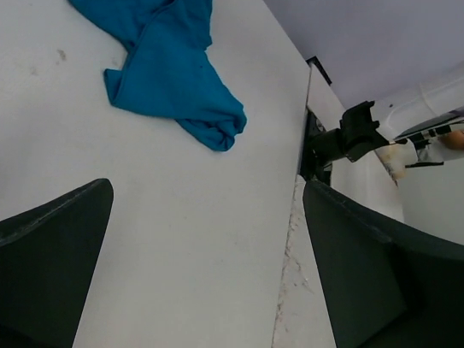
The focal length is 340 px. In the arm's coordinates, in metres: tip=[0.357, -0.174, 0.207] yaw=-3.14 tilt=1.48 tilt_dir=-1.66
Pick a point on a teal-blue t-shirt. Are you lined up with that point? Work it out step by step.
Teal-blue t-shirt: at (163, 66)
Where the gripper would land, going straight down: (42, 254)
Gap right in the picture ≈ 0.061 m
Gap up in the picture ≈ 0.221 m
Picture right, in the arm's axes = (cos(yaw), sin(yaw)) = (cos(-3.14), sin(-3.14)) = (-1.000, -0.002)
Picture up, in the arm's axes = (-sin(yaw), cos(yaw)) = (0.002, -1.000)
Move = gap right × picture right + gap up × picture up = 0.061 × (-1.000, -0.002) + 0.221 × (0.002, -1.000) = (-0.061, -0.221) m
New position = tip + move = (0.357, -0.174) + (-0.061, -0.221) = (0.296, -0.395) m
Distance to move = √((-0.061)² + (-0.221)²) = 0.229 m
Lined up (within 0.02 m)? 0.229 ≥ 0.02, so no
